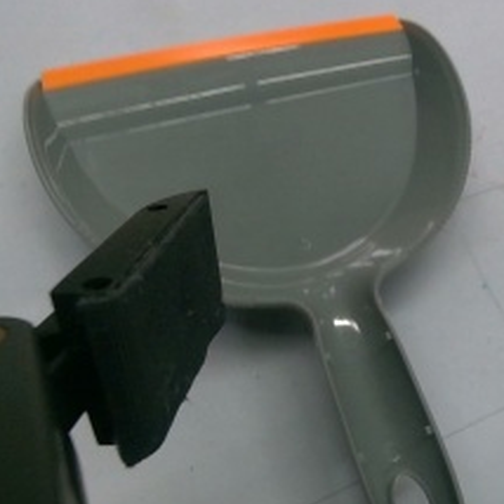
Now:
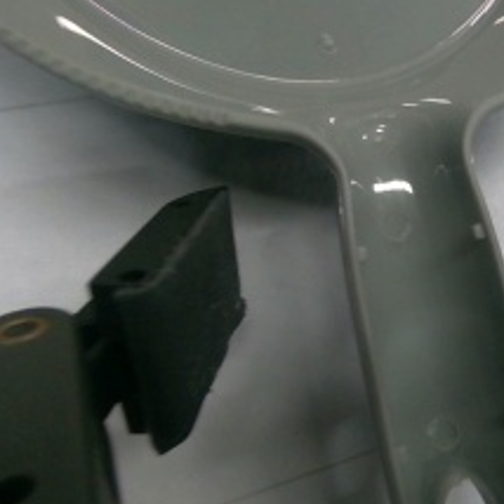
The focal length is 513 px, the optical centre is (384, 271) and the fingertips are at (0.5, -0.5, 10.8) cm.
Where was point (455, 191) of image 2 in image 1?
[375, 315]
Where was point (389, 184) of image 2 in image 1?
[342, 321]
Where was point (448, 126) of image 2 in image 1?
[368, 279]
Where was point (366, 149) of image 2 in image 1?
[326, 303]
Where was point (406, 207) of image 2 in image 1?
[353, 330]
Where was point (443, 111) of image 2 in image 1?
[366, 271]
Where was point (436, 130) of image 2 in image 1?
[362, 284]
